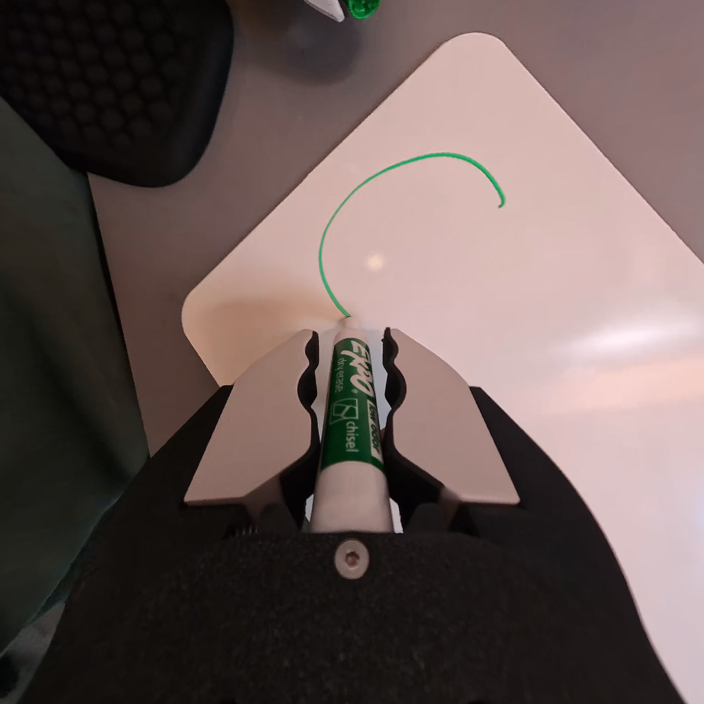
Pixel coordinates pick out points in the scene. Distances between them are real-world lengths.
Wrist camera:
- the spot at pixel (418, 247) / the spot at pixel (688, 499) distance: 17.0 cm.
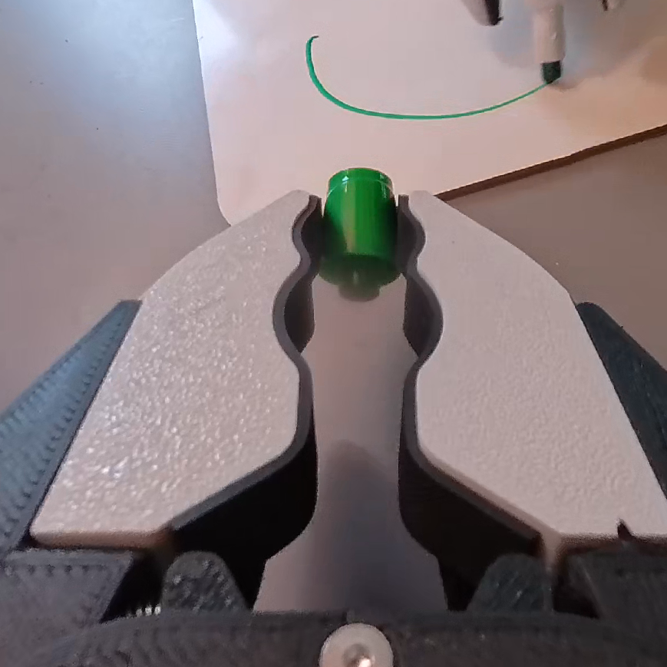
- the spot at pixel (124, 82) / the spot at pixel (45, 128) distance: 3.4 cm.
